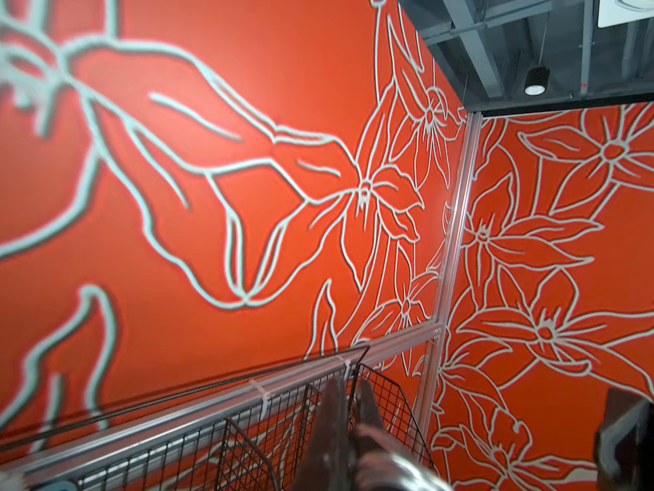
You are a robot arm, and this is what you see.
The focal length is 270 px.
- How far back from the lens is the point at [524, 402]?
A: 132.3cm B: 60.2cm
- B
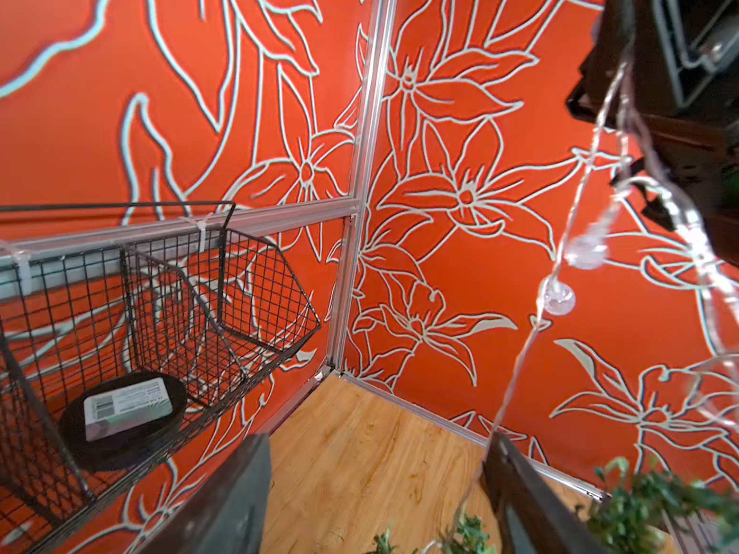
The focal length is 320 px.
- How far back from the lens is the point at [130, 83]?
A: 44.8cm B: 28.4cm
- B
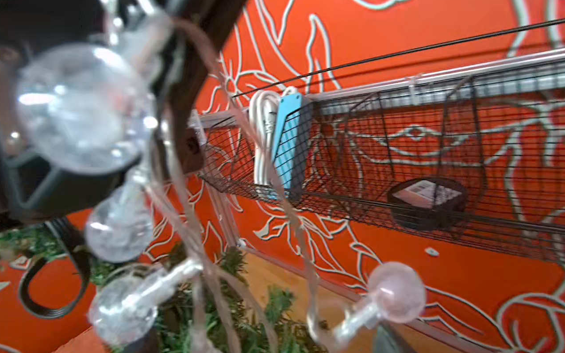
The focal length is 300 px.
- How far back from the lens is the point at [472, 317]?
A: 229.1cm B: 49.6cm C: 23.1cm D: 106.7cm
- B
